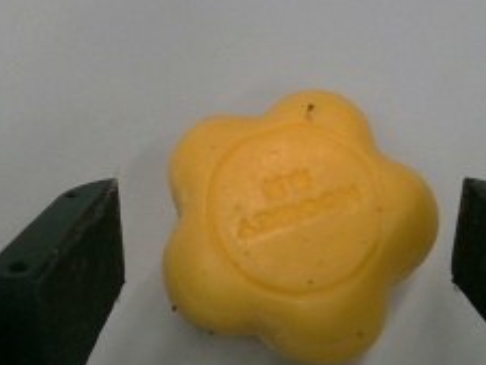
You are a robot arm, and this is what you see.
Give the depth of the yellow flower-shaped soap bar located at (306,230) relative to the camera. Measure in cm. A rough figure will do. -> 10cm
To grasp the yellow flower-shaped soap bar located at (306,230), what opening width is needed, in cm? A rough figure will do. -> 6cm
